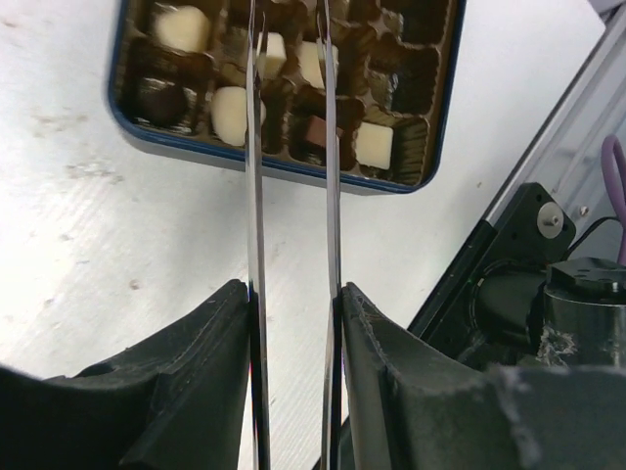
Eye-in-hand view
Q: Suppose the compartmented box near (179, 58) gets nudged to the left in the picture; would it end up more centred?
(A) yes (B) no
A: B
Q: If you stood behind the camera looking the way it points, which hand would be on the side of the compartmented box near (179, 58): left or right?
(A) left (B) right
A: A
